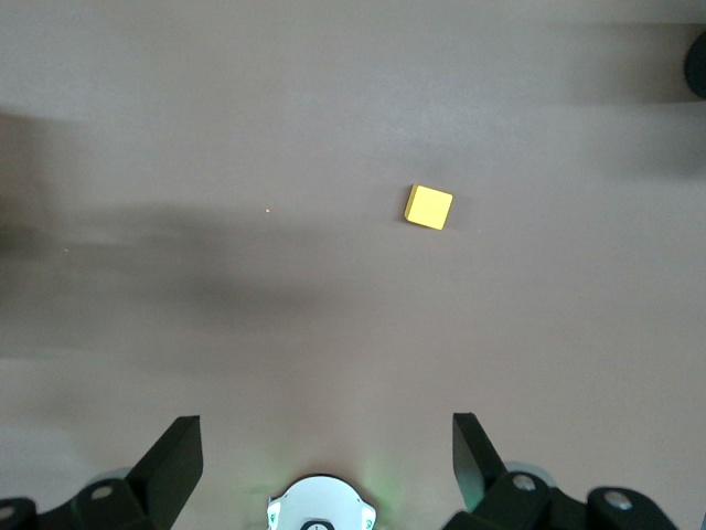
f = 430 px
If I drew a straight line from the yellow block seen at (x=428, y=208) to the spot at pixel (x=33, y=120), how long would it be? No need to be exact. Answer: 572 mm
distance camera the yellow block seen at (x=428, y=208)
No need to be exact. Answer: 577 mm
Estimate the real-world distance between the spot at pixel (x=34, y=139) and the spot at pixel (x=108, y=390). No need to be exact. Answer: 402 mm
Which of the spot at pixel (x=613, y=33) and the spot at pixel (x=108, y=390) is the camera farther from? Answer: the spot at pixel (x=108, y=390)
i need the depth for the spot at pixel (x=34, y=139)
No need to be exact. Answer: 608 mm
Quick one: depth of the spot at pixel (x=303, y=92)? No need to be exact. Answer: 589 mm
How far is the spot at pixel (x=384, y=171) to the spot at pixel (x=613, y=33)? No need to be exact. Answer: 355 mm
Guess how far the spot at pixel (x=560, y=141) is from the lens. No need to be exact. Answer: 599 mm
